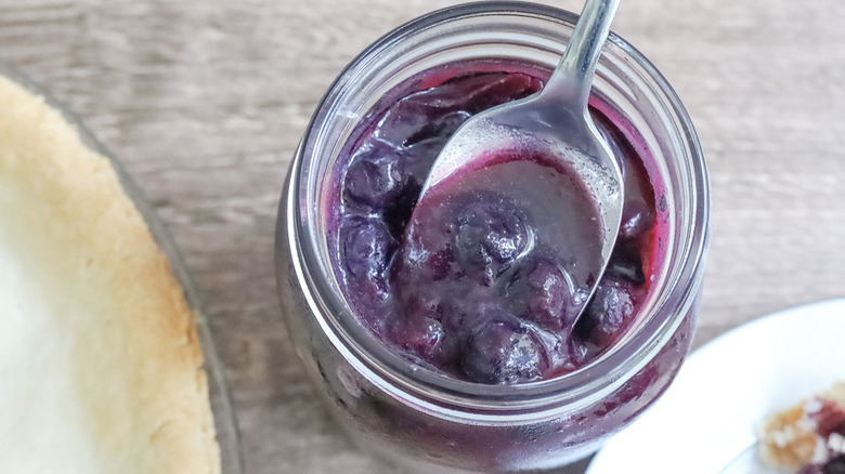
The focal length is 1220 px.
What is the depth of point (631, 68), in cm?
25.5
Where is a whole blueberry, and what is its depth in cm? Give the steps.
Location: (504, 354)
Edge pixels: (464, 354), (547, 356)
Apparent size = sqrt((547 - 464)**2 + (356 - 354)**2) = 83 px
Actual size ~ 1.6 cm
Distance from the camera = focal length * actual size / apparent size = 1220 * 1.6 / 83 = 23.5 cm
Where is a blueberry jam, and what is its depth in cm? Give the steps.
Location: (484, 241)
Edge pixels: (345, 154), (627, 326)
Apparent size = sqrt((627 - 345)**2 + (326 - 154)**2) = 330 px
Actual size ~ 6.6 cm
Distance from the camera = focal length * actual size / apparent size = 1220 * 6.6 / 330 = 24.4 cm
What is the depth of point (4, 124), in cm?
30.3
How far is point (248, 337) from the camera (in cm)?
32.0
